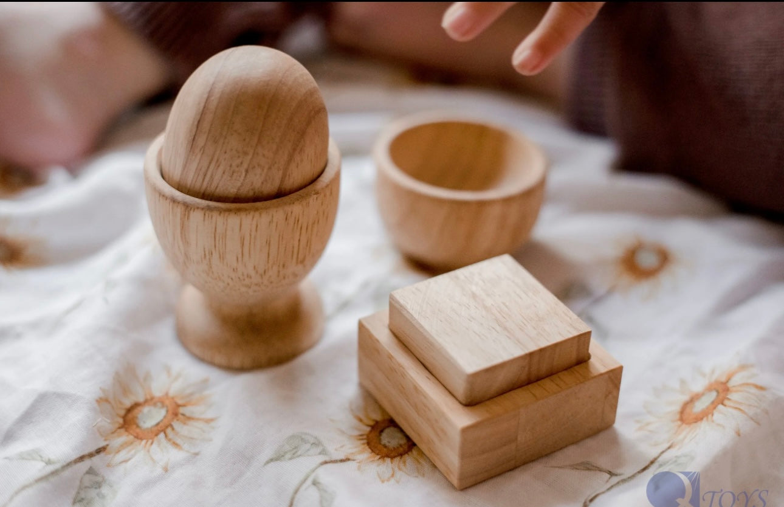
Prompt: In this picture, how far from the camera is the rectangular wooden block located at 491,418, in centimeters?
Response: 32.1 centimeters.

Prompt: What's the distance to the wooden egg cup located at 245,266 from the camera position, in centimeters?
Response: 33.7 centimeters from the camera.

